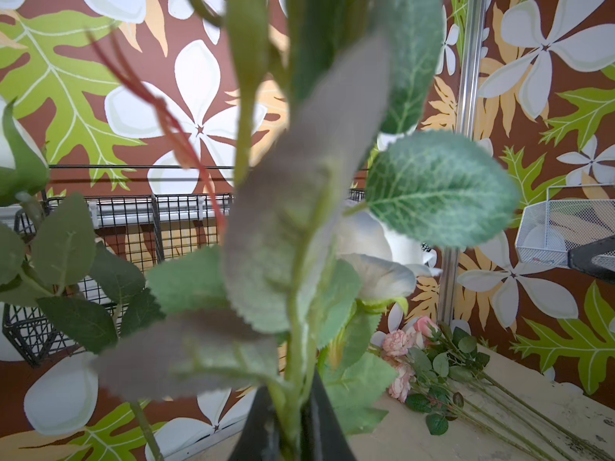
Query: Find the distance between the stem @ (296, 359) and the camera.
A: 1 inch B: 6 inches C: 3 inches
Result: C
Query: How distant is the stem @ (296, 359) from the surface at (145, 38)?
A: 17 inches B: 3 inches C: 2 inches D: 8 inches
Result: A
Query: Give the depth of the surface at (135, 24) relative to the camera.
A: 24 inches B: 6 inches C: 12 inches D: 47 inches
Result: C
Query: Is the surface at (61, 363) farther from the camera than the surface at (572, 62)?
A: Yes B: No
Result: B
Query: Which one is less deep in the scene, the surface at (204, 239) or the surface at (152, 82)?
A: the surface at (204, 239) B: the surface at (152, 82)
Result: B
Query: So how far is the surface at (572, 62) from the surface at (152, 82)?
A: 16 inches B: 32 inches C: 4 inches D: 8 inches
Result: B
